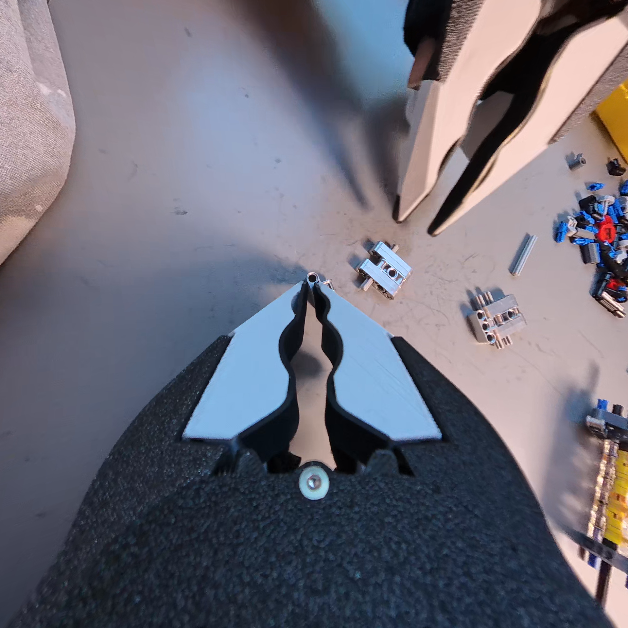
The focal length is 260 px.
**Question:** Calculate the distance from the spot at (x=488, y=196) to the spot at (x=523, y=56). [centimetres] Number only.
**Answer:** 9.2

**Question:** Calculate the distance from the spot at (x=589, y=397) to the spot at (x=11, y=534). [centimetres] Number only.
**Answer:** 34.6

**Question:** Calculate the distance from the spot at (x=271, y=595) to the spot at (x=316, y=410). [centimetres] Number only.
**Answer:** 11.3

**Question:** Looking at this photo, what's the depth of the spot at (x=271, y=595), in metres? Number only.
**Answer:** 0.039

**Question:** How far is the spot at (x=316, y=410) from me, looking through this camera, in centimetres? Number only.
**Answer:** 15.1

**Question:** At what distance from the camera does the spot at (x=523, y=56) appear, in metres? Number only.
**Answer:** 0.125

